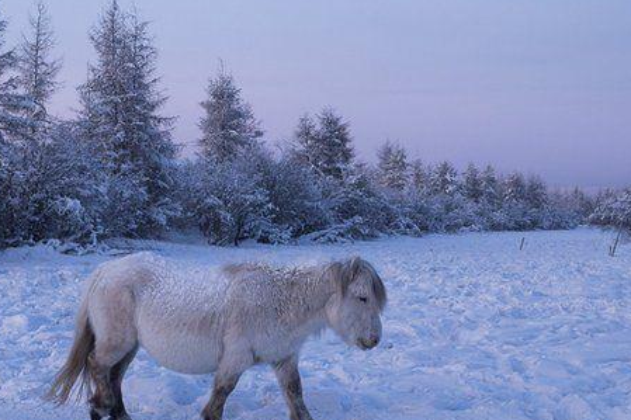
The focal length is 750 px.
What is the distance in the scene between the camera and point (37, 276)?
16050mm

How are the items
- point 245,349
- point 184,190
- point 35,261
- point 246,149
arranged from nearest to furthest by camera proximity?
1. point 245,349
2. point 35,261
3. point 184,190
4. point 246,149

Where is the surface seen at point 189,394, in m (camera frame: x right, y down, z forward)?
(-1.30, 1.89, 7.51)

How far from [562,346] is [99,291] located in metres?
6.48

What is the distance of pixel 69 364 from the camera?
22.1 feet

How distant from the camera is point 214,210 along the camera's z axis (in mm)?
29962

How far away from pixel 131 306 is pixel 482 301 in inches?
368

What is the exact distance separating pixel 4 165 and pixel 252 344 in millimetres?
16827

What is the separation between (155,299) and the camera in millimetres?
6587

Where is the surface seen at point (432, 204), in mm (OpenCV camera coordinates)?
(7405, -342, 50760)

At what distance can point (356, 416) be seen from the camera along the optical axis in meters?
7.02

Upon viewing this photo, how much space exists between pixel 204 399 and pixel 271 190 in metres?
26.8

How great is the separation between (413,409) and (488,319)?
5.65m

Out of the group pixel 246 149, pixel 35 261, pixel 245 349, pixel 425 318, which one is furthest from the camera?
pixel 246 149

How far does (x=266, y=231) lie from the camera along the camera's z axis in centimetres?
3214

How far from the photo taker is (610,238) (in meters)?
38.5

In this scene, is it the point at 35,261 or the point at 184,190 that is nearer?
the point at 35,261

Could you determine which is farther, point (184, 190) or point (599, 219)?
point (599, 219)

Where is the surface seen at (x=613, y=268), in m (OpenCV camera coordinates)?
(7.96, 1.63, 21.87)

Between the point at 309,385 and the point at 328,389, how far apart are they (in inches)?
10.2

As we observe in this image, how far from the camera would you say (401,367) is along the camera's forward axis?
354 inches

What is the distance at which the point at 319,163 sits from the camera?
43.4m

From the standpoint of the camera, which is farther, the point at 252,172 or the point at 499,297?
the point at 252,172
